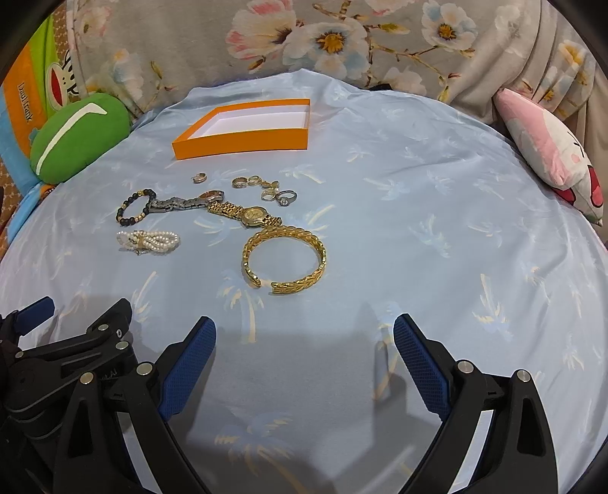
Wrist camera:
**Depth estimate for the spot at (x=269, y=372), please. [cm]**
About 11.6 centimetres from the camera.

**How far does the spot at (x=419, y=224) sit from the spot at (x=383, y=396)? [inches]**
Roughly 6.0 inches.

